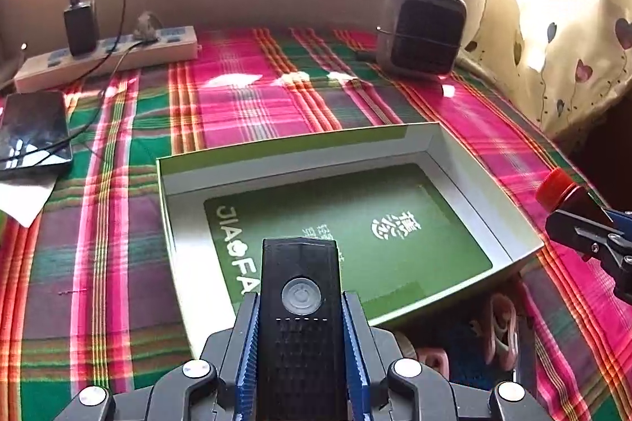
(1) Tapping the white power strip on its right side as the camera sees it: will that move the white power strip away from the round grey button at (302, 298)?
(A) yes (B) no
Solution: A
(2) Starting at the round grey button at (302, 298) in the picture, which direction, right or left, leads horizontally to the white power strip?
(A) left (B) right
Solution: A
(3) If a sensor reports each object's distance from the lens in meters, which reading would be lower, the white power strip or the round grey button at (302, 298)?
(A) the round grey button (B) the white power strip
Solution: A
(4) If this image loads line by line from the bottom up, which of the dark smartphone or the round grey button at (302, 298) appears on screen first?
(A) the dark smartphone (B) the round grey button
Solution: B
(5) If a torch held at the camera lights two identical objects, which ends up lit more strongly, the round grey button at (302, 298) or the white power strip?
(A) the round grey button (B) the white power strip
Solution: A
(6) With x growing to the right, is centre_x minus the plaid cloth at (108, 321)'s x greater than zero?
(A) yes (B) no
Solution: A
